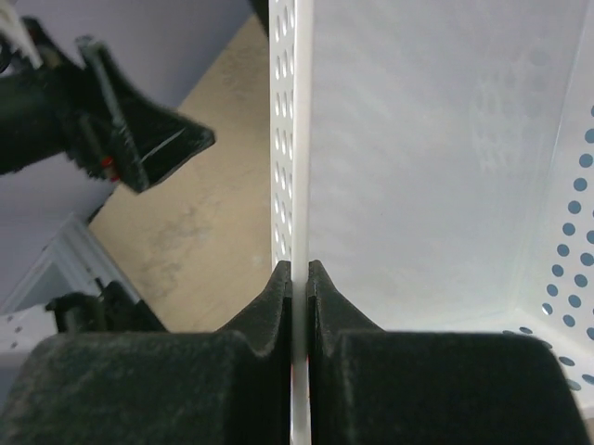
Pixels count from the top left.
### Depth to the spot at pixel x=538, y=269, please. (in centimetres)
About 26.2cm.

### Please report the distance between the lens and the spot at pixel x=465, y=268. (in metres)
It's roughly 0.253m from the lens.

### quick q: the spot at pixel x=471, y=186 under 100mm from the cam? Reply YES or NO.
NO.

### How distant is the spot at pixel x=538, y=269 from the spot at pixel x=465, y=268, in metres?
Approximately 0.059m.

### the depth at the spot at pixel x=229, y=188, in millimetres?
Roughly 602mm.

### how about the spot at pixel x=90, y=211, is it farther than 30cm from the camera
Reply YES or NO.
YES.

